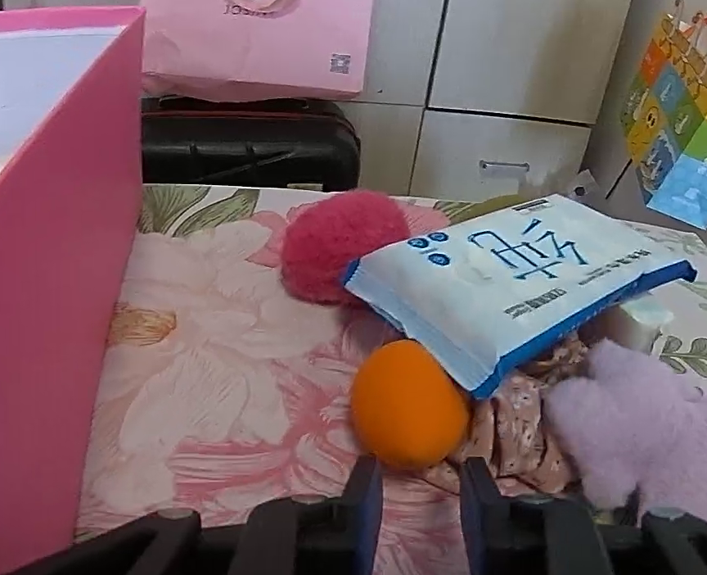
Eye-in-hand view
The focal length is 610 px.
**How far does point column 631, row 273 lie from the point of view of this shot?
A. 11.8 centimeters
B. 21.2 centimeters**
B. 21.2 centimeters

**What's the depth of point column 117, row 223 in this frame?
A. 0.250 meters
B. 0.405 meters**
A. 0.250 meters

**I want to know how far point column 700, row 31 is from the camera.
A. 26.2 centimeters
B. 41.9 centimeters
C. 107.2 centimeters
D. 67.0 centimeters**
D. 67.0 centimeters

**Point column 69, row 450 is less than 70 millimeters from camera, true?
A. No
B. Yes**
A. No

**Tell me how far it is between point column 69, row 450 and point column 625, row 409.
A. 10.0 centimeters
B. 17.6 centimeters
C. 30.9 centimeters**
B. 17.6 centimeters

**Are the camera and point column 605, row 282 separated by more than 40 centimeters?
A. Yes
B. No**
B. No

